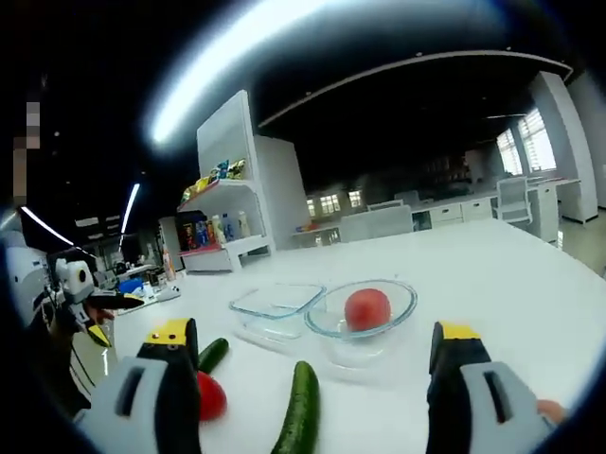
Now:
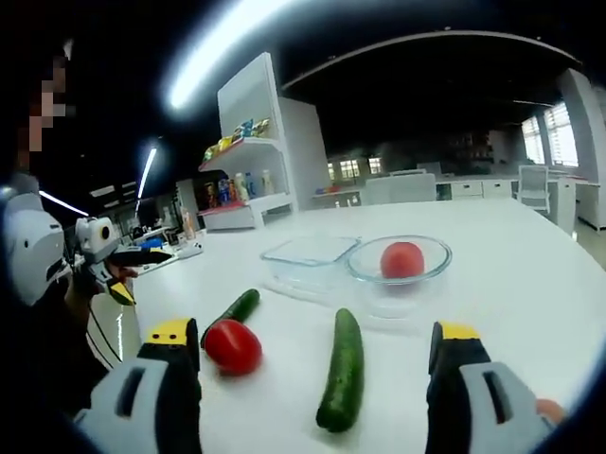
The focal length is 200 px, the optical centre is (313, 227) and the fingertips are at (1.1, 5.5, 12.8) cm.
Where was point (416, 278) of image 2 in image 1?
[378, 329]
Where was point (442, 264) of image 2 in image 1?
[407, 310]
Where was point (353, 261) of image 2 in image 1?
[315, 312]
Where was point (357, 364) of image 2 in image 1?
[311, 416]
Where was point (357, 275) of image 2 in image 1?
[316, 330]
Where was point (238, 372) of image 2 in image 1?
[204, 417]
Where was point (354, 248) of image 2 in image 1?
[319, 296]
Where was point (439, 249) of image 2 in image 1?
[405, 293]
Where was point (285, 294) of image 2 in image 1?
[252, 343]
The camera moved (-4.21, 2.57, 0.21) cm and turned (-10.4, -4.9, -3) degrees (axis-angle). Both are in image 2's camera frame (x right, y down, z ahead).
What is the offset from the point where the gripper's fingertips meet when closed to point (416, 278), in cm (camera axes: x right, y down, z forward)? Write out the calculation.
Same point in image 1: (378, 329)
Lens distortion: too large to triangulate
Depth by eye ≈ 20.9 cm
Right of the camera ≈ 12.1 cm
Down from the camera ≈ 6.1 cm
Offset = (right, down, depth) - fingertips = (12.1, 6.1, 20.9) - (1.1, 5.5, 12.8) = (11.0, 0.6, 8.1) cm
Between the fingers? no
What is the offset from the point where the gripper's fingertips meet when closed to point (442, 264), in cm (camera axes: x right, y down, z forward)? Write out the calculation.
Same point in image 1: (407, 310)
Lens distortion: too large to triangulate
Depth by eye ≈ 21.7 cm
Right of the camera ≈ 16.7 cm
Down from the camera ≈ 4.8 cm
Offset = (right, down, depth) - fingertips = (16.7, 4.8, 21.7) - (1.1, 5.5, 12.8) = (15.6, -0.7, 8.9) cm
Between the fingers? no
